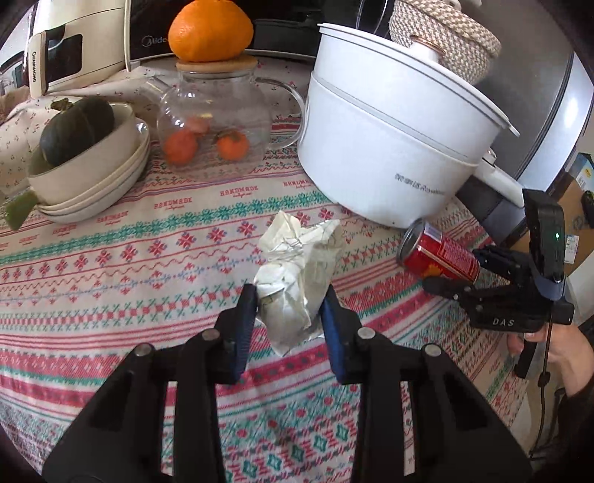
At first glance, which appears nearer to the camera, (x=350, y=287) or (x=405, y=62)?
(x=405, y=62)

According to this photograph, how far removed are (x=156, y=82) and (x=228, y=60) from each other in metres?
0.11

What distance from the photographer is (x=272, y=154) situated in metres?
0.28

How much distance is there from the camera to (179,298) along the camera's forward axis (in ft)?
0.52

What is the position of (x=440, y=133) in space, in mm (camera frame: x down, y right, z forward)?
(-81, 122, 140)

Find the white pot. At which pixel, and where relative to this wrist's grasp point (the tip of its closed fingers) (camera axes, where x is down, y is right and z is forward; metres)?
[390,148], offset (-0.107, 0.087, 0.039)

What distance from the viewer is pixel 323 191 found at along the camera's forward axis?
0.25 m

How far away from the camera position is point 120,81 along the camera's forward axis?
8.36 inches

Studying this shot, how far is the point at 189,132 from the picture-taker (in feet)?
0.69

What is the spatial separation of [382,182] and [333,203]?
68 mm

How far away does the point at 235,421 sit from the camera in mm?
113

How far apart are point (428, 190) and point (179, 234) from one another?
23.9 centimetres

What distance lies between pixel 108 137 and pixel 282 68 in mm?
266

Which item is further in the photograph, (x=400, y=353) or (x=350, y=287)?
(x=350, y=287)

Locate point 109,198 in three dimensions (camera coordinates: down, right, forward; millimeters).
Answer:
(-35, -174, 170)

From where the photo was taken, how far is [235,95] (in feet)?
0.65

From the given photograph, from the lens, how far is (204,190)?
229 mm

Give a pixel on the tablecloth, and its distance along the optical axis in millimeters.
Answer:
(110, 267), 156 millimeters

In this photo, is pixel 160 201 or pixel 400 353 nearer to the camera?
pixel 400 353
